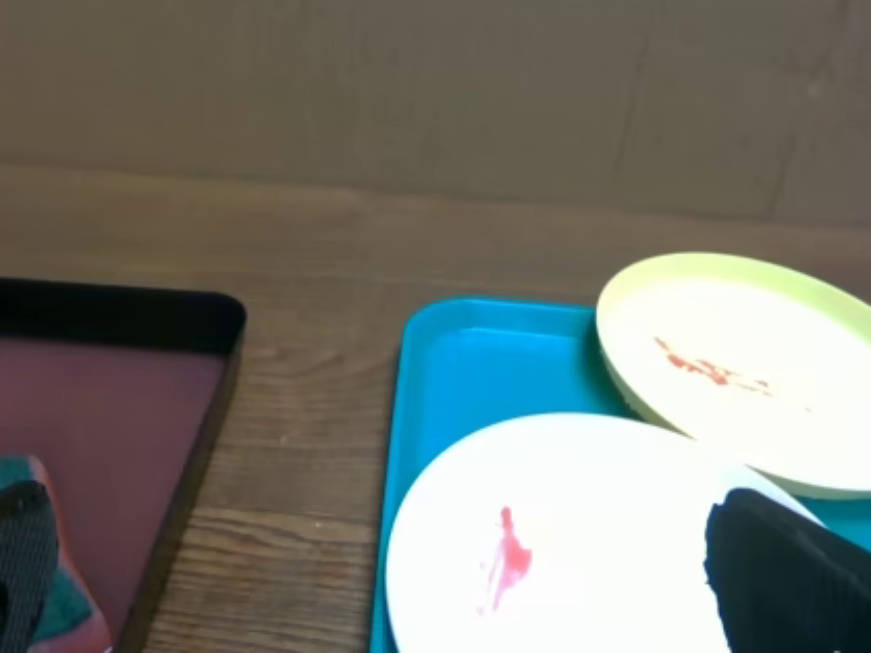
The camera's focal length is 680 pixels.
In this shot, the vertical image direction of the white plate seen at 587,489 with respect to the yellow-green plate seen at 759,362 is down.
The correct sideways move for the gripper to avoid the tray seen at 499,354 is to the left.
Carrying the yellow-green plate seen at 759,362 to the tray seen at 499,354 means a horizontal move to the left in the frame.
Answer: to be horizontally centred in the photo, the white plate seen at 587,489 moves left.
